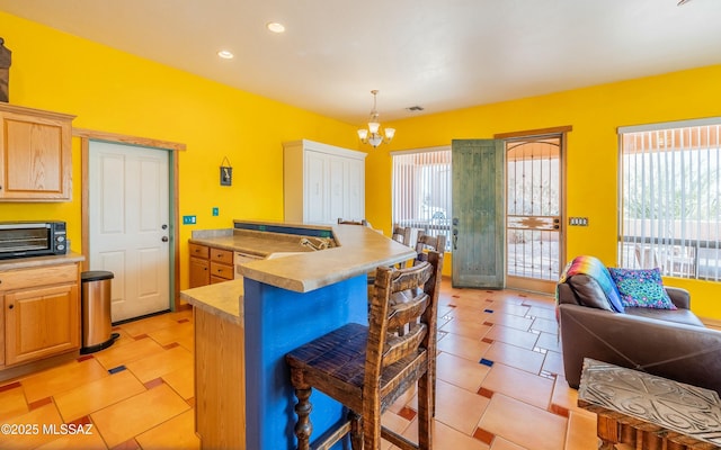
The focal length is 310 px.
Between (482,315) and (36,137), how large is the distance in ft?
15.3

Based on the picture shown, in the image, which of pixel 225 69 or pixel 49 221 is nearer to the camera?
pixel 49 221

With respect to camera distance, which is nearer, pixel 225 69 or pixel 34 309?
pixel 34 309

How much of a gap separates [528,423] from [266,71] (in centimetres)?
426

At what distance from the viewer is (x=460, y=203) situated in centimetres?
510

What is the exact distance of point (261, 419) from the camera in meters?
1.12

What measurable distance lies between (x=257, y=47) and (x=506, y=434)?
12.9ft

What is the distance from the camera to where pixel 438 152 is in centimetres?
564

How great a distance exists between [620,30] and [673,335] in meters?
2.79

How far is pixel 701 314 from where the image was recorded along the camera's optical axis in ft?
12.1

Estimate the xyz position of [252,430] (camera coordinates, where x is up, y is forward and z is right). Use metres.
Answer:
(-0.75, 1.14, -0.39)

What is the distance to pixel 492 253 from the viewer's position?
4895 millimetres

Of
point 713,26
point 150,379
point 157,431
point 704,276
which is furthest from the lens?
point 704,276

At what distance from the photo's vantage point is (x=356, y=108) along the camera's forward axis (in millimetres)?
5344

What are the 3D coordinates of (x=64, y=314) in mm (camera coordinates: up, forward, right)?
(-737, 2580, -2433)

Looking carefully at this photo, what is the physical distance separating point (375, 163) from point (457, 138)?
1.77 metres

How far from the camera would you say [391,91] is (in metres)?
4.55

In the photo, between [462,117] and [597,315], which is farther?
[462,117]

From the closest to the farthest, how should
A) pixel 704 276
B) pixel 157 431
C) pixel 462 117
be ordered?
pixel 157 431, pixel 704 276, pixel 462 117

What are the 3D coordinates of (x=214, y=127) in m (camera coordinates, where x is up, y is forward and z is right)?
(1.29, 4.15, -1.93)

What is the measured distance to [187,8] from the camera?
2.63 m

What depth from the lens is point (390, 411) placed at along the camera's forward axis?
6.68 ft

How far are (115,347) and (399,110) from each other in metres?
5.00
